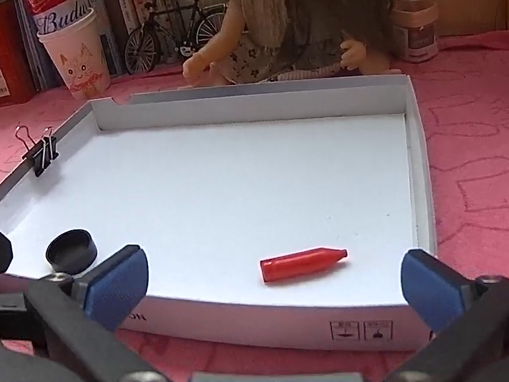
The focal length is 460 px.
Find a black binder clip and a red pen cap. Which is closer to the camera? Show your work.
Black binder clip: pixel (42, 154), depth ≈ 34.7 cm
Red pen cap: pixel (302, 262), depth ≈ 23.3 cm
Compare the depths: 23.3 < 34.7
Closer: red pen cap
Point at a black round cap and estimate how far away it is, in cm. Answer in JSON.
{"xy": [72, 249], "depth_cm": 26.7}
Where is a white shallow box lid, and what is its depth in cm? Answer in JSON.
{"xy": [418, 144], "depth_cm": 27.0}
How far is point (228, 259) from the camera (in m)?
0.257
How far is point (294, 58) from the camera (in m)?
0.440
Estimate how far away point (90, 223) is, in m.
0.304
